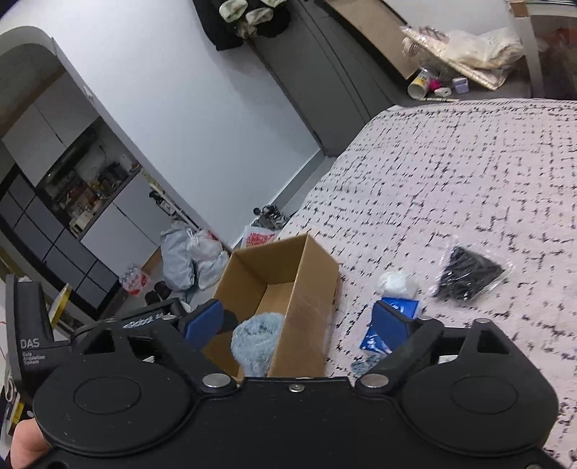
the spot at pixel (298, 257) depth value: 15.0 in
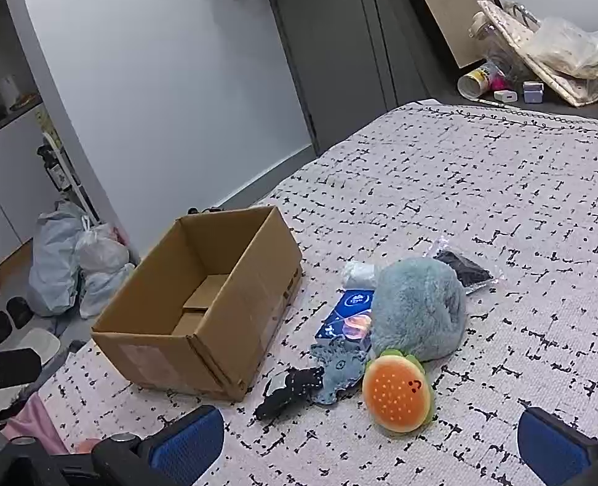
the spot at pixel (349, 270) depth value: 18.2 in
